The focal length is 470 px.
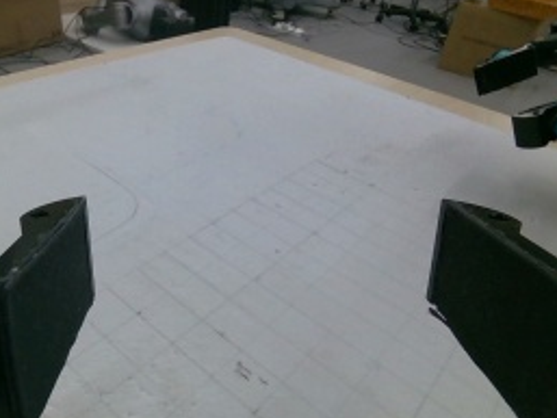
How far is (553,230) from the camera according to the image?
342 mm

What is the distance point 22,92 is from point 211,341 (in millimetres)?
311

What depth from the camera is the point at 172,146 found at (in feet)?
1.16

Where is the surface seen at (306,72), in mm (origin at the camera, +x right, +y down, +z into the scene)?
(30, -154, 536)

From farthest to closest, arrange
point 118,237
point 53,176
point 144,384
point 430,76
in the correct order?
point 430,76, point 53,176, point 118,237, point 144,384

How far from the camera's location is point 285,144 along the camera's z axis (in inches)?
15.19

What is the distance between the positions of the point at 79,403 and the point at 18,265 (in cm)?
13.7

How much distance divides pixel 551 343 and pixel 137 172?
28.4 cm

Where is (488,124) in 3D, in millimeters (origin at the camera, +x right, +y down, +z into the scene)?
(217, -89, 523)

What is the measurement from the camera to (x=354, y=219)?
1.030 ft

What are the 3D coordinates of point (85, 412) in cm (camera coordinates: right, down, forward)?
(-7.5, 8.0, 17.5)

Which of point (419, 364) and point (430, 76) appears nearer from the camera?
point (419, 364)

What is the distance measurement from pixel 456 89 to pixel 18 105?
8.320 feet

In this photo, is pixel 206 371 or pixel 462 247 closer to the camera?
pixel 462 247

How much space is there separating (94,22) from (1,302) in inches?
107.17

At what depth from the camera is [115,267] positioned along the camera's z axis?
0.24m

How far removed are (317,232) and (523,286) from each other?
217 millimetres

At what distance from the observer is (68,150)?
326 mm

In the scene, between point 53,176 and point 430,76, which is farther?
point 430,76

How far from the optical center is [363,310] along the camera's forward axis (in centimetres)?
24.8

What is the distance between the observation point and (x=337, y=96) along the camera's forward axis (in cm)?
49.0

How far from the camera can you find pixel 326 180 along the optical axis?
347 mm

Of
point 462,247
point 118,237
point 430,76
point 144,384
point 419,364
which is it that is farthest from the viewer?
point 430,76
